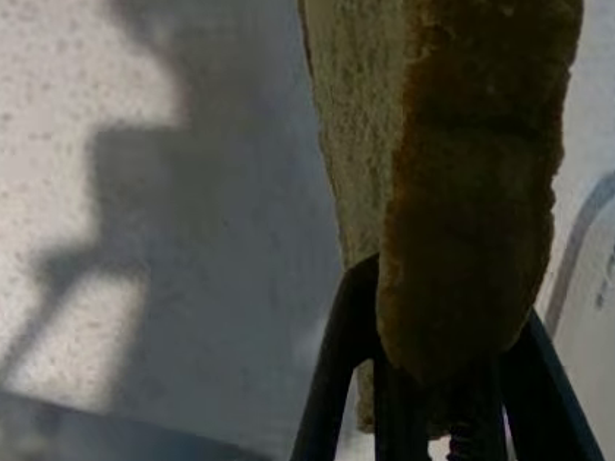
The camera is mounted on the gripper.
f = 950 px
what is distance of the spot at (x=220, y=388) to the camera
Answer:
41.0 centimeters.
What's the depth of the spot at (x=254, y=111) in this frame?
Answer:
40.0 centimeters.
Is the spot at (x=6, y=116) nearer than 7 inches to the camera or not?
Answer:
No.
